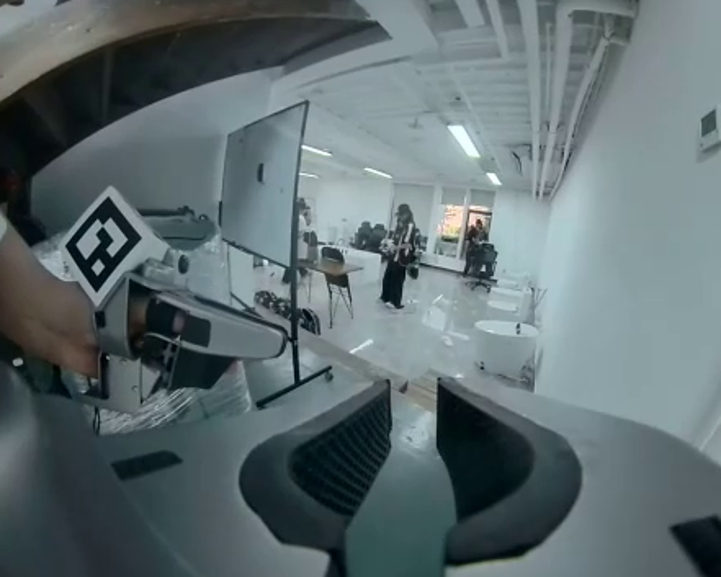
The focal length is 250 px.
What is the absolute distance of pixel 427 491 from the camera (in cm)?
98.2

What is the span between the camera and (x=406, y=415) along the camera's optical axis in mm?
1491

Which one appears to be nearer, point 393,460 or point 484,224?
point 393,460

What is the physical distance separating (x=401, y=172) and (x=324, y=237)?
6.078ft

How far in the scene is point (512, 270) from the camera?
390.4 centimetres

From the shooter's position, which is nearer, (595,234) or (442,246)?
(595,234)

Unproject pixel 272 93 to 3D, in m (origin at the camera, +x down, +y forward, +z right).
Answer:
(-1.858, 2.005, -0.955)

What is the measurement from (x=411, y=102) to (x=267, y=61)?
157.0cm

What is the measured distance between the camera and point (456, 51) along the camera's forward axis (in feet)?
3.706

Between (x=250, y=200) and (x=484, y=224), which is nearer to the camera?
(x=250, y=200)

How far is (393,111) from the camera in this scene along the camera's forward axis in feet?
8.645

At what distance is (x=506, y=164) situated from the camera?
10.093ft

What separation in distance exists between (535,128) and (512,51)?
790 mm

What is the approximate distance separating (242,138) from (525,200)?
4.189 meters

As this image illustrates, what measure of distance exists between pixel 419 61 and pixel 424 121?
1.488 metres

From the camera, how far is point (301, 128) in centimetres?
113.6

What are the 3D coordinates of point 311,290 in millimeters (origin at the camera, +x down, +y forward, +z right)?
(31, 3952, -773)

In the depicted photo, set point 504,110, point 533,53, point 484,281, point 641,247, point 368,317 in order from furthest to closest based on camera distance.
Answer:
point 484,281 > point 368,317 > point 504,110 > point 533,53 > point 641,247

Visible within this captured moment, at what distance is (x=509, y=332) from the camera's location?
7.343ft

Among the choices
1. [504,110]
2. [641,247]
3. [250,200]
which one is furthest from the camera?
[504,110]

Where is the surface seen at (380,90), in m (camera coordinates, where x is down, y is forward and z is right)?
(-2.112, 2.173, 0.126)

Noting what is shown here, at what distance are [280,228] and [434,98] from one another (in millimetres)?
2181

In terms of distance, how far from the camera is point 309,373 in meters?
1.845
